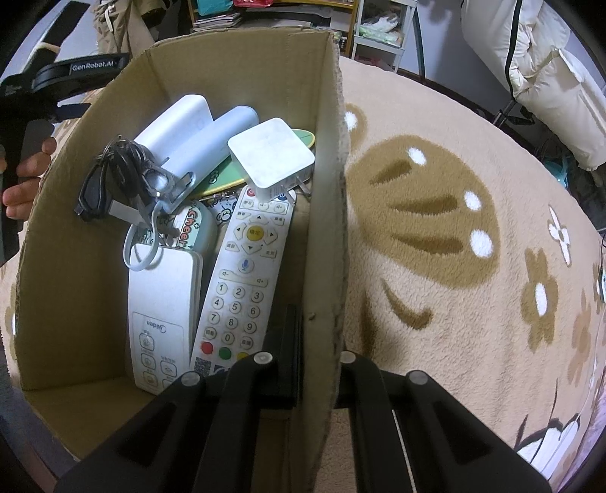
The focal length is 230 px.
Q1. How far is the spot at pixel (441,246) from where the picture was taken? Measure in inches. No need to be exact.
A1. 7 inches.

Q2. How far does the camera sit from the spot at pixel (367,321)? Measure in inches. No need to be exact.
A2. 6 inches.

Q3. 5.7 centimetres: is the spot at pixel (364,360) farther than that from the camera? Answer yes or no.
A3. Yes.

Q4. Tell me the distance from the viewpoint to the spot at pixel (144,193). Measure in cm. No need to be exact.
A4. 12 centimetres.

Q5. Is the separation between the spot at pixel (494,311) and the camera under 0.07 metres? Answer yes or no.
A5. No.

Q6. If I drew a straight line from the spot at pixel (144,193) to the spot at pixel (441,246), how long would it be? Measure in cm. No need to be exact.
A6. 23 centimetres.

